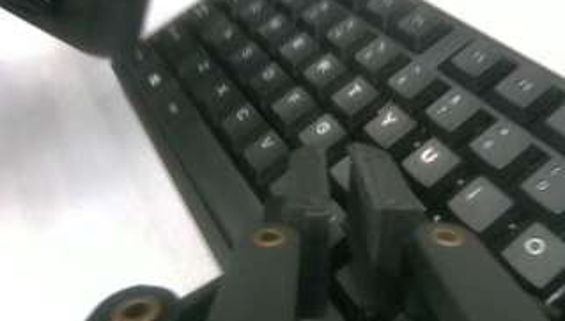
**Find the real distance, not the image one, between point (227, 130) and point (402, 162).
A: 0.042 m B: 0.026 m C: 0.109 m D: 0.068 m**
D: 0.068 m

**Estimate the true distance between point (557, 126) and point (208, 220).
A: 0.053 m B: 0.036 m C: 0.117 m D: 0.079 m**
C: 0.117 m

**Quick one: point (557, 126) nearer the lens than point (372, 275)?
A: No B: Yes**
A: No

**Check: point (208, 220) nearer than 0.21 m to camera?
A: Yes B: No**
A: Yes

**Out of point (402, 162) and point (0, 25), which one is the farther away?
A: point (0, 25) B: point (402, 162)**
A: point (0, 25)

